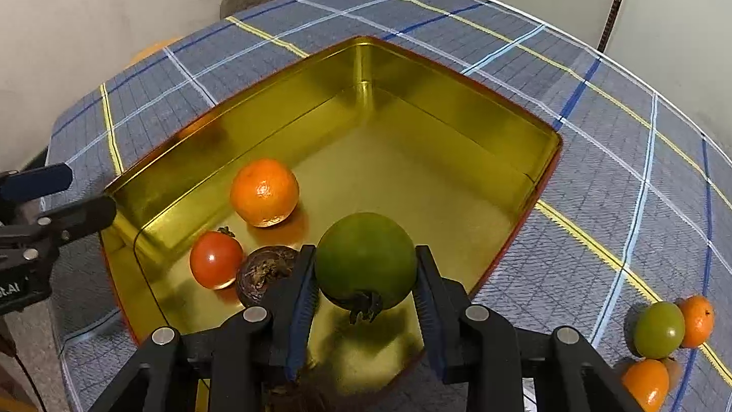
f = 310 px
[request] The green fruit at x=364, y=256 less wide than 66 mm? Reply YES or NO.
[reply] YES
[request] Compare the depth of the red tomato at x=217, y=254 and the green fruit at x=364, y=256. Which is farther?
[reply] the red tomato
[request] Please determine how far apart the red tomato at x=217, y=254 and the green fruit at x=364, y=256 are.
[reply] around 84 mm
